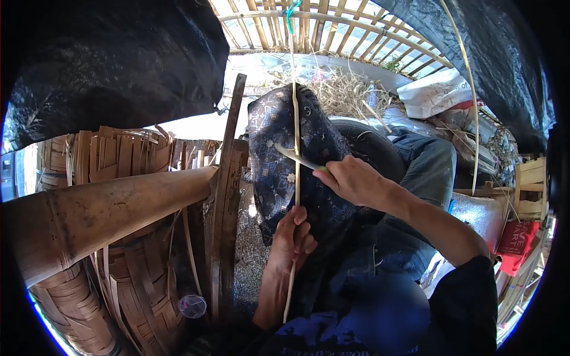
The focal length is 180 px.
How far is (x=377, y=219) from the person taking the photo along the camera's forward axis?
1.345ft

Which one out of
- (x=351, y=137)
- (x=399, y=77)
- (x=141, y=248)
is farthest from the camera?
(x=399, y=77)

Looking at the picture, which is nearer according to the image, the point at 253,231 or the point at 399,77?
the point at 253,231

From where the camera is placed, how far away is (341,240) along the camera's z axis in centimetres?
32.4

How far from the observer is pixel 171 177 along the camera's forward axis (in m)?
0.28

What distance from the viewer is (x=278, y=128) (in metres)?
0.36

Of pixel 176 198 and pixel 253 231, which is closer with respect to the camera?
pixel 176 198

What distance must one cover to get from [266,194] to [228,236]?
0.21m

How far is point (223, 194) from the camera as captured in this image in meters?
0.46

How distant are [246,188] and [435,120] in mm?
1251

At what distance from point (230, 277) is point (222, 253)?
87mm

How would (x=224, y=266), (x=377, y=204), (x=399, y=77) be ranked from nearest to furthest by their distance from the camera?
1. (x=377, y=204)
2. (x=224, y=266)
3. (x=399, y=77)

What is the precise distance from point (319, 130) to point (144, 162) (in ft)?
1.22

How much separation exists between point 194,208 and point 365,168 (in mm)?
478

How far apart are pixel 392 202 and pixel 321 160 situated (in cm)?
15.1

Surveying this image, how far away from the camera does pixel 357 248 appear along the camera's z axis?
0.30m

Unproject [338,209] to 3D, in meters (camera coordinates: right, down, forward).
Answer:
(0.106, 0.071, 0.319)

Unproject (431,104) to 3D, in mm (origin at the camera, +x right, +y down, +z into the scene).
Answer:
(900, -397, 766)

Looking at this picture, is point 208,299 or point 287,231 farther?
point 208,299

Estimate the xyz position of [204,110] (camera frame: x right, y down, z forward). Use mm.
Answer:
(-330, -259, 700)

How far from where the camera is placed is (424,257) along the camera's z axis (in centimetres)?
27.4

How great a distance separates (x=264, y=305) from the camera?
0.27 metres

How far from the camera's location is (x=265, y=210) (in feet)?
1.17
